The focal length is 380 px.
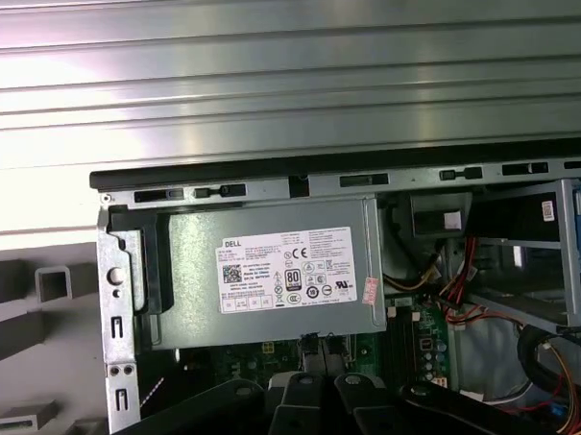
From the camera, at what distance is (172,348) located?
0.21 metres

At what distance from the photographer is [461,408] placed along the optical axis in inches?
3.79

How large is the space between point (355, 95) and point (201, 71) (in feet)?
0.50

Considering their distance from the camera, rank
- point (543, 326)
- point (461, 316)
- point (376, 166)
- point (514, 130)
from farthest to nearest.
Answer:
point (514, 130) > point (461, 316) > point (543, 326) > point (376, 166)

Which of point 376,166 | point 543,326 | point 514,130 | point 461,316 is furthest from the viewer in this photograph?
point 514,130

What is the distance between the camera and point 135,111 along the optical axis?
0.37 meters

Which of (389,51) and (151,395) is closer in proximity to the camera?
(151,395)

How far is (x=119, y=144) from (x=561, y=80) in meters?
0.44

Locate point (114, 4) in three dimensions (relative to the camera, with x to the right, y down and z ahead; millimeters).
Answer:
(-174, -211, 375)

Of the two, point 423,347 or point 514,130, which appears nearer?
point 423,347

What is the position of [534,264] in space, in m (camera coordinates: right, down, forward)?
(0.234, 0.045, 0.357)

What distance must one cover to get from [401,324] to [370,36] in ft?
0.92

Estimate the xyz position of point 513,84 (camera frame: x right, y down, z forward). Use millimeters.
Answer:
(222, -132, 373)

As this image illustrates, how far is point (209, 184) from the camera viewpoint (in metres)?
0.20

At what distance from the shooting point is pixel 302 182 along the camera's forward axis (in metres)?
0.21

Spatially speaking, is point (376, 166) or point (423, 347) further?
point (423, 347)

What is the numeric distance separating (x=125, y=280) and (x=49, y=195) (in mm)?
233

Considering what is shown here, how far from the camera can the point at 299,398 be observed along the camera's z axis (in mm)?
101

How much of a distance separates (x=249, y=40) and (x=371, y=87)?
0.423 ft

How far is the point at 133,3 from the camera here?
375 millimetres

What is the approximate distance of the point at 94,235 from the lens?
0.37 m

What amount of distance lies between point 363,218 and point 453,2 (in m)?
0.29

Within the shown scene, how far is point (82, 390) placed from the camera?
14.10 inches
